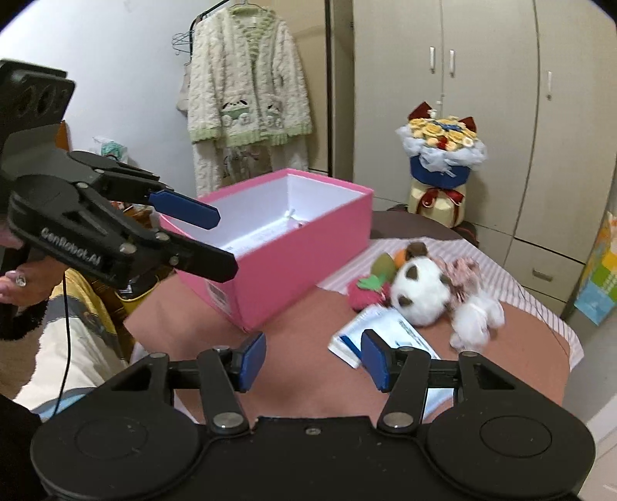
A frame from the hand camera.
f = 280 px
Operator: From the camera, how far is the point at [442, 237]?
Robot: roughly 0.567 m
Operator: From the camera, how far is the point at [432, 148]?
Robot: roughly 0.691 m
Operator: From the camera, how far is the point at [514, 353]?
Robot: roughly 0.302 m
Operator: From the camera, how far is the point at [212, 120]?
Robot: roughly 0.933 m
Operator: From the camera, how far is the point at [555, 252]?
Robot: roughly 0.793 m
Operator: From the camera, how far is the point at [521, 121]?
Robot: roughly 0.672 m
